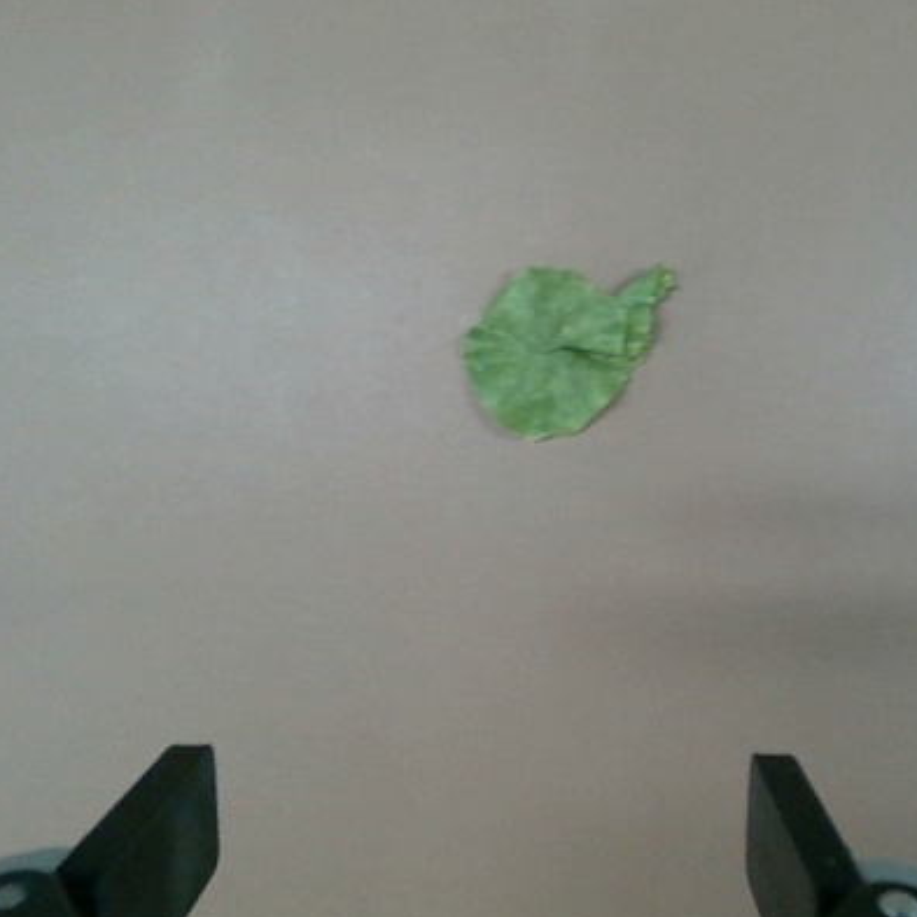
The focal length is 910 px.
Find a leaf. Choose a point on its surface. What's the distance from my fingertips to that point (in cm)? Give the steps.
Where the fingertips would meet: at (484, 797), depth ≈ 16.4 cm
Leaf: at (558, 346), depth ≈ 59.8 cm
Ahead = object depth - fingertip depth = 59.8 - 16.4 = 43.4 cm
Right of the fingertips ≈ 2.2 cm
Down from the fingertips ≈ -13.4 cm
Total distance = √(ahead² + right² + down²) = √(43.4² + 2.2² + (-13.4)²) = 45.5 cm
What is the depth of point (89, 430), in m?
0.607
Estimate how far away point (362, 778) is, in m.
0.620
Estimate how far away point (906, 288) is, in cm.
60.4
